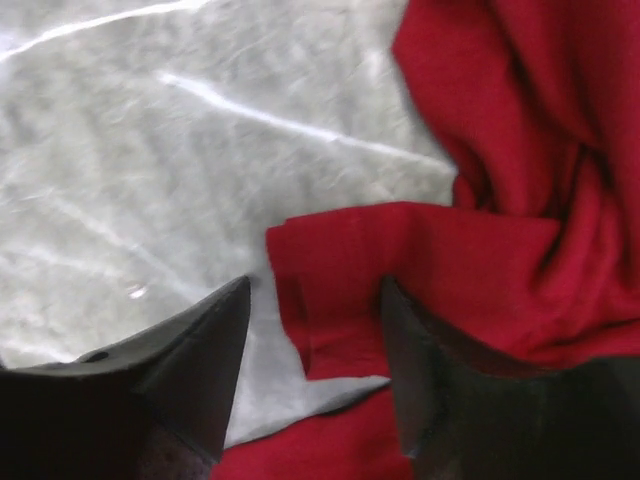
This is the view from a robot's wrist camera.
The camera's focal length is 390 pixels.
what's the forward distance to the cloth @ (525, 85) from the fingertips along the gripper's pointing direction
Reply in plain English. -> Counting only the direction the gripper points, the cloth @ (525, 85) is ahead of the jaw tips by 3.0 cm.
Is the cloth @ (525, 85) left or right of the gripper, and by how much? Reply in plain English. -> To line the gripper up with the cloth @ (525, 85), it needs to move 6.5 cm right.
